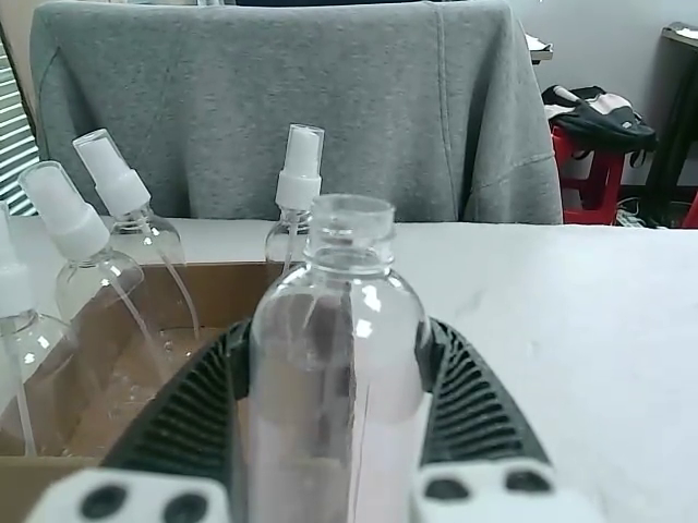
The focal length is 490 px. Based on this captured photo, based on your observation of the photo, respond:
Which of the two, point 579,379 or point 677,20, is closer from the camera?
point 579,379

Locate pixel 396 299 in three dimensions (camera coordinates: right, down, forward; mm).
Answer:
(10, 9, 122)

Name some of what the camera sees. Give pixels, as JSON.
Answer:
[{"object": "uncapped clear plastic bottle", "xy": [334, 359]}]

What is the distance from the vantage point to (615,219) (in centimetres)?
204.9

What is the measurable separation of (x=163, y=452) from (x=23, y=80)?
88.0 centimetres

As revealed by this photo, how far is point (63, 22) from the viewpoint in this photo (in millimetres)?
466

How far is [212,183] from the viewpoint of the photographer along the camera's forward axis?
1.736 ft

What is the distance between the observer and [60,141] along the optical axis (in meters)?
0.531

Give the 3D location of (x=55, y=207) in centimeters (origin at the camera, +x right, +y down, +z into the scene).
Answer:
(-12.9, -2.3, 21.2)

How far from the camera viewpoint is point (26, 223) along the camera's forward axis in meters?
0.573

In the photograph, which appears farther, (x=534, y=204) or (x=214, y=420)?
(x=534, y=204)

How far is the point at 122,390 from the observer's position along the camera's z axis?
0.974ft

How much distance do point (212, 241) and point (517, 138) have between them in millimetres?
322

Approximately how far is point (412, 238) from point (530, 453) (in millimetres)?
398

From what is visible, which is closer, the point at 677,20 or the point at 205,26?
the point at 205,26

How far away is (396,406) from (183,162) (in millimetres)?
469

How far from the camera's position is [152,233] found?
268 millimetres

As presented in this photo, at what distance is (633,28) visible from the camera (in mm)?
1856
